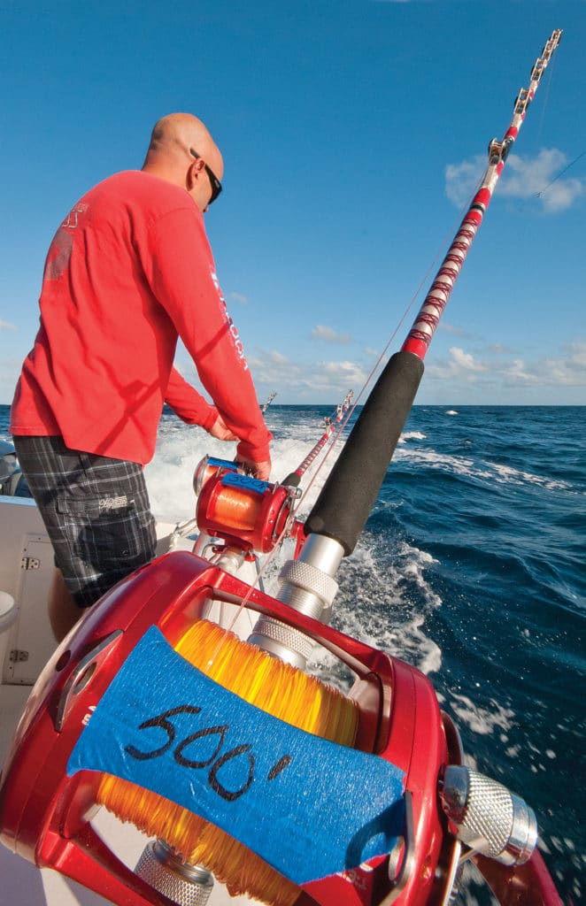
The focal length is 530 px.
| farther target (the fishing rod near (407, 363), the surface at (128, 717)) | The fishing rod near (407, 363). |
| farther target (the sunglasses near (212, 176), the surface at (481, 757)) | The surface at (481, 757). |
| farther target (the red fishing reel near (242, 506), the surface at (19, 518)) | The surface at (19, 518). |
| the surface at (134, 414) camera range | 80.3 centimeters. |
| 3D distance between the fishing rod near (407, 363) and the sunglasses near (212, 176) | 48.1 centimeters. |
